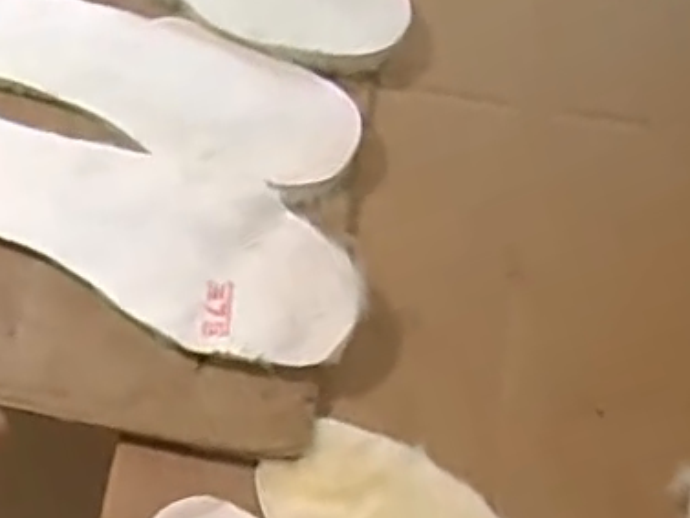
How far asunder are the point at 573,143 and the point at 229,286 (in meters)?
0.221

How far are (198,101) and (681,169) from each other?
0.901ft

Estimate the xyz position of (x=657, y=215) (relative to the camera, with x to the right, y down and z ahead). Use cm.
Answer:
(17.1, -2.4, 59.7)

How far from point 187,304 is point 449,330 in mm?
142

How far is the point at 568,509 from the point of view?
0.518 meters

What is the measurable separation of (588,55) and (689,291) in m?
0.150

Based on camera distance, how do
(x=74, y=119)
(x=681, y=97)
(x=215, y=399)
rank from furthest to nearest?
(x=681, y=97)
(x=74, y=119)
(x=215, y=399)

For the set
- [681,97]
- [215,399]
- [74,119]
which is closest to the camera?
[215,399]

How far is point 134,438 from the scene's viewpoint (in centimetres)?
49.2

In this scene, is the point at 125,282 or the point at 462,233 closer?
the point at 125,282

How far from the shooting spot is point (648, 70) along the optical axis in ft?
2.057

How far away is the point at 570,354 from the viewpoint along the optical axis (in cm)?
56.1

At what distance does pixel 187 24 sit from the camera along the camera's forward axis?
590mm

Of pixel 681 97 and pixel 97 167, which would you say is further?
pixel 681 97

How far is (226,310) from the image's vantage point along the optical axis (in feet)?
1.671

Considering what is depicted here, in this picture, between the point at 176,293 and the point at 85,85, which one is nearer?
the point at 176,293

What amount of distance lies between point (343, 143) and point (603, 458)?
210 millimetres

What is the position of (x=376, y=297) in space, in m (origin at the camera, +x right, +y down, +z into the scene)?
(0.015, 0.021, 0.546)

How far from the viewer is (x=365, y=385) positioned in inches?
20.66

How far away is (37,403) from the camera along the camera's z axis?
19.20 inches

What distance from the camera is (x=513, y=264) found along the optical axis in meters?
0.574

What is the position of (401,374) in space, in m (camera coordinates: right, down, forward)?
(0.028, 0.060, 0.536)

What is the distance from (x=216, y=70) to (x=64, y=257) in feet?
0.473
